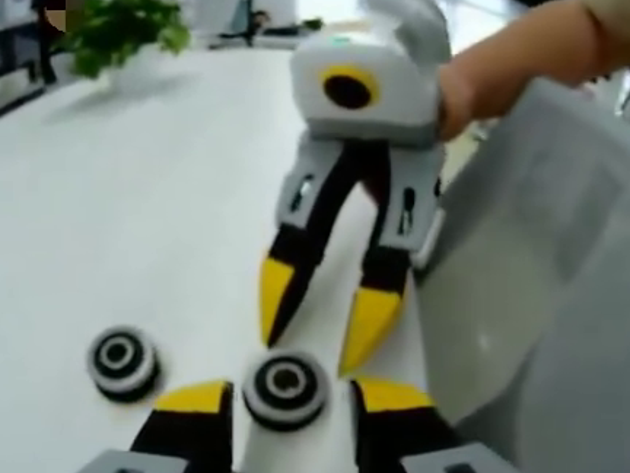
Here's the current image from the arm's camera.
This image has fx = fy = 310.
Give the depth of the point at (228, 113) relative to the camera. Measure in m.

Approx. 0.500 meters

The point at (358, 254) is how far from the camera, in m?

Approx. 0.248 meters

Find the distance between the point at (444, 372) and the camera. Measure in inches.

Approx. 8.0 inches

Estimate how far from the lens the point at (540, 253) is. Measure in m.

Approx. 0.176 meters

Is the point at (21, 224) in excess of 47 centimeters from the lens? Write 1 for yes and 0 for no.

0

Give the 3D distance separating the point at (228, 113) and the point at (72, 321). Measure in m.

Approx. 0.441 meters

